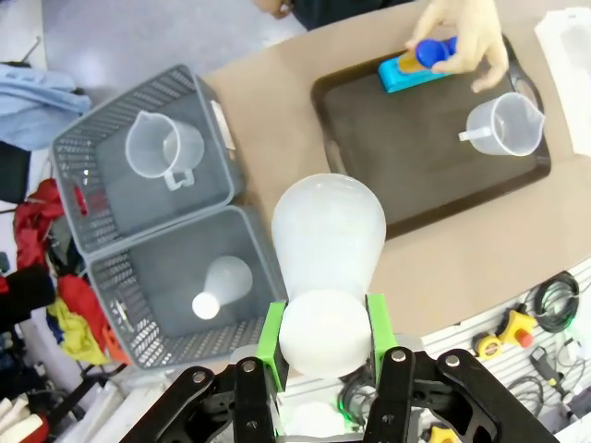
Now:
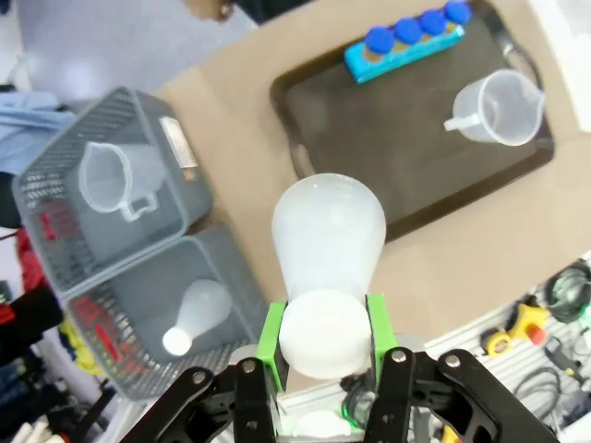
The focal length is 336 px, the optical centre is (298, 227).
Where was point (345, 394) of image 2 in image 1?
[341, 387]
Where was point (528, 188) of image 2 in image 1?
[525, 199]
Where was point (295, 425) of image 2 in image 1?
[289, 416]
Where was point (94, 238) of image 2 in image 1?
[120, 209]
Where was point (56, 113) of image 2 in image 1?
[74, 96]
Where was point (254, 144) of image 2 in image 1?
[291, 135]
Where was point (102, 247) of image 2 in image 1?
[128, 219]
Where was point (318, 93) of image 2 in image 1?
[352, 97]
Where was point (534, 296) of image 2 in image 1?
[524, 305]
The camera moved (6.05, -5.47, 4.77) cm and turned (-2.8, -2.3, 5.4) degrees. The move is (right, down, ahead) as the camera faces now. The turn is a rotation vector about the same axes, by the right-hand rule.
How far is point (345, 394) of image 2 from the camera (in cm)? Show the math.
Same point in image 1: (341, 387)
Lens distortion: too large to triangulate
Depth ≈ 74.3 cm
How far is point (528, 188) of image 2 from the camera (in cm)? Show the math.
Same point in image 1: (525, 199)
Lens distortion: too large to triangulate
Depth ≈ 46.3 cm
